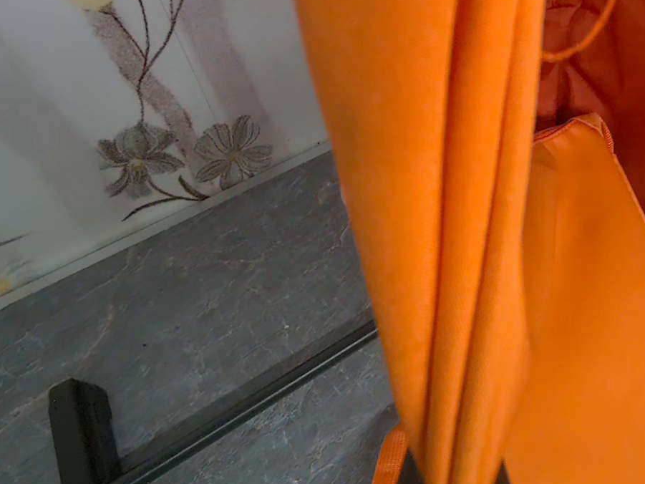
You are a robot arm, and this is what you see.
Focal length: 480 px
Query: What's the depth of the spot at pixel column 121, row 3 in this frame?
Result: Roughly 0.523 m
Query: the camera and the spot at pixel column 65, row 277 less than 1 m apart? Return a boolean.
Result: True
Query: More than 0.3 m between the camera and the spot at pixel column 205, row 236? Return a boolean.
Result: True
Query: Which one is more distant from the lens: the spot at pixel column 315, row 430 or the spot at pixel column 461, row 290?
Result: The spot at pixel column 315, row 430
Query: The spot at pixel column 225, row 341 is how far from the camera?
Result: Roughly 0.580 m
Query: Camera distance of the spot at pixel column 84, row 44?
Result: Roughly 0.538 m
